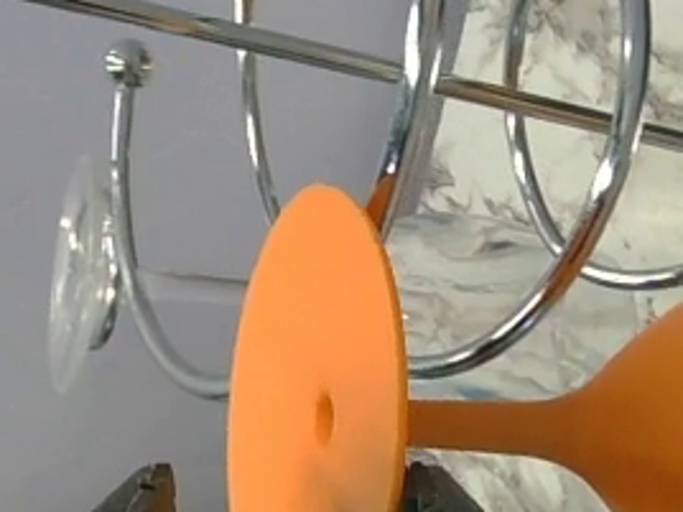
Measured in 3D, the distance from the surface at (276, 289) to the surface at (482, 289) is 5.6 inches.
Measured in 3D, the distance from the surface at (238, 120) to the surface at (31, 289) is 7.0 inches.
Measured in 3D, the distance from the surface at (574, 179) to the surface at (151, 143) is 11.3 inches.
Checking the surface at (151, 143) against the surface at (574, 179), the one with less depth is the surface at (574, 179).
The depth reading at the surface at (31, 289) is 26.2 inches.
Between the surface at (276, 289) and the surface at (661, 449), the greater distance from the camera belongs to the surface at (276, 289).
